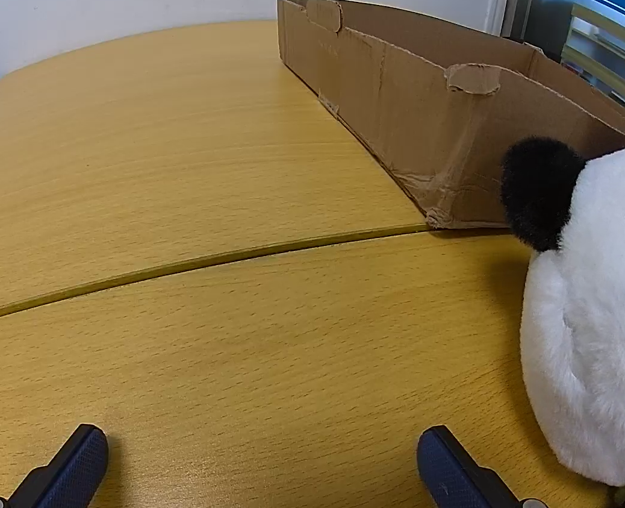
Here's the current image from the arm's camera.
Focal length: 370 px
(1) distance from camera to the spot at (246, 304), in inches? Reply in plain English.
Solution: Roughly 5.7 inches.
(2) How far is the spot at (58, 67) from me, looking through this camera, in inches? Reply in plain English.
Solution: 19.2 inches, roughly.
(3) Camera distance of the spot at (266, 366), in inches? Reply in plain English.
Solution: The spot at (266, 366) sits about 5.0 inches away.
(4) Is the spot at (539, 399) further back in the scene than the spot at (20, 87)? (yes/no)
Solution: no
